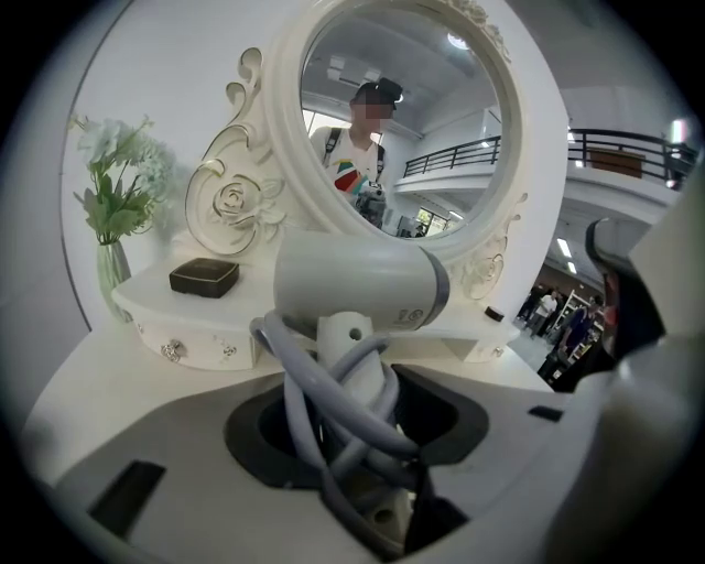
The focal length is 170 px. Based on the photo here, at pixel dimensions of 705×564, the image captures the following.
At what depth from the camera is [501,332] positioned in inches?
10.96

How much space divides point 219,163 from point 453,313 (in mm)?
455

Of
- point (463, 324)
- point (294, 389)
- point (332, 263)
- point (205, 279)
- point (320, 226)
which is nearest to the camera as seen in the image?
point (294, 389)

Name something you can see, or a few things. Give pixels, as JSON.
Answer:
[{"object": "cord", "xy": [331, 386]}]

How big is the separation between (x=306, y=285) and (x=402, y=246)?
6.5 cm

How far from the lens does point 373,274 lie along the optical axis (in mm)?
91

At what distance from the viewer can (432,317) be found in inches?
4.19

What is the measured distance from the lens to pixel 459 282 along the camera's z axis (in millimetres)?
343

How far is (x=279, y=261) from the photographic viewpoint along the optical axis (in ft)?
0.27

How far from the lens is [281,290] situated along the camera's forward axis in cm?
8.3

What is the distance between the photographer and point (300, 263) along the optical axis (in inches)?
3.25

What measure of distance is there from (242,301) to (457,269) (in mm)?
385

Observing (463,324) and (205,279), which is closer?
(205,279)

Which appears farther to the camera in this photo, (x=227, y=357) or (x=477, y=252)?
(x=477, y=252)

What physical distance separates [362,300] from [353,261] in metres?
0.02

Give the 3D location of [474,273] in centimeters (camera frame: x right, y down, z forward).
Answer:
(27.7, -2.1, 33.3)

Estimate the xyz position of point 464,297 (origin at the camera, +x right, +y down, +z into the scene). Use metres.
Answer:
(0.272, 0.037, 0.364)

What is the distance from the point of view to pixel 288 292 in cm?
8.3
